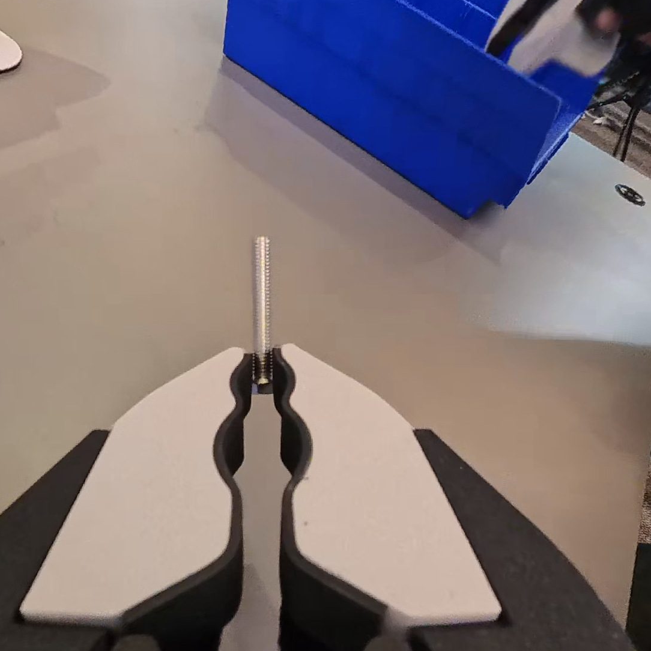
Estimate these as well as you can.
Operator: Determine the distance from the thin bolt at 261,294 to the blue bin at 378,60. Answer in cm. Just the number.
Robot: 31.7
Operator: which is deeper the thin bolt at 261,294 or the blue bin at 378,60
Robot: blue bin
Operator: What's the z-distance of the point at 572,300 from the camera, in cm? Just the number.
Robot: 40.5
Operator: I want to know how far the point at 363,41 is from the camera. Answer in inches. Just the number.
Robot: 15.3
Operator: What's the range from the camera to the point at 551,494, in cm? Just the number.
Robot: 26.6
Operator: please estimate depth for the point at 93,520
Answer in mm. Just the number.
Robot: 68
